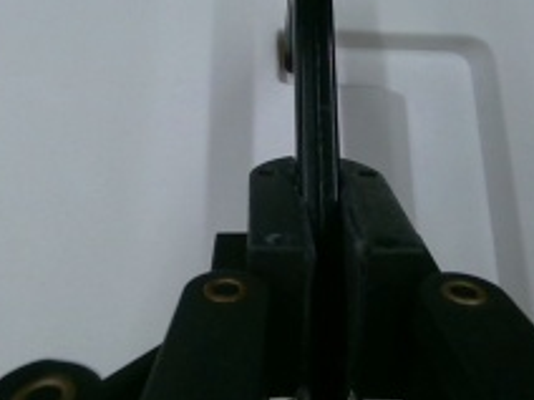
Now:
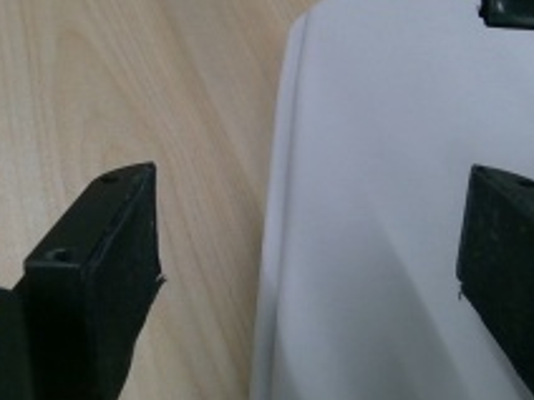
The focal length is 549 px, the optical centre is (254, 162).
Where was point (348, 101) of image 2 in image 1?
out of view
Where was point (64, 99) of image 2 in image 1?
out of view
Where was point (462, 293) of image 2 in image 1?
out of view
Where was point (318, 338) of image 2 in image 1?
out of view
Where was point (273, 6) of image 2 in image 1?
out of view
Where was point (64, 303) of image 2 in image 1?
on the gripper
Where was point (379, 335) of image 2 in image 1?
out of view
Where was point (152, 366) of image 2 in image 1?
out of view
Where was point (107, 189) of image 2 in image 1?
on the gripper
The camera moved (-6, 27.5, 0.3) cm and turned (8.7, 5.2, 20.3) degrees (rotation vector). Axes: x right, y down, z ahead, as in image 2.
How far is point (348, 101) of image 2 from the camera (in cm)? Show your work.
Same point in image 1: out of view, so can't triangulate
Depth by eye ≈ 14.5 cm
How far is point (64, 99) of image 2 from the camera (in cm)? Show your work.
Same point in image 1: out of view, so can't triangulate
Depth by eye ≈ 18.0 cm
